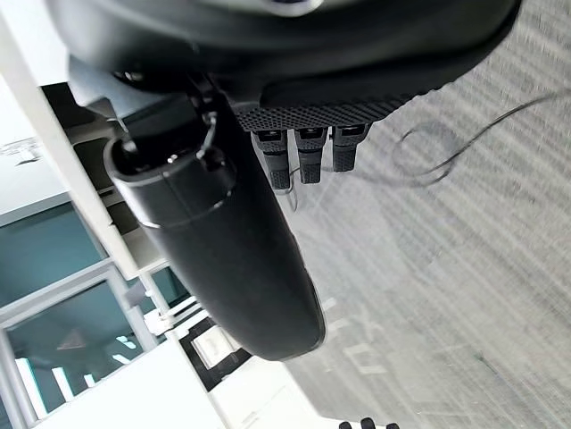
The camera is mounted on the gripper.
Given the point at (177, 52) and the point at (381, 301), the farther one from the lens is the point at (381, 301).
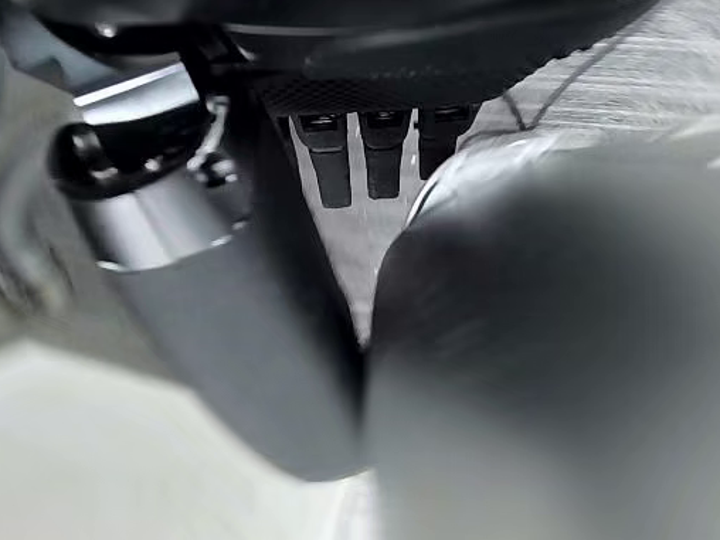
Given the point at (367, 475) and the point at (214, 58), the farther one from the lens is the point at (367, 475).
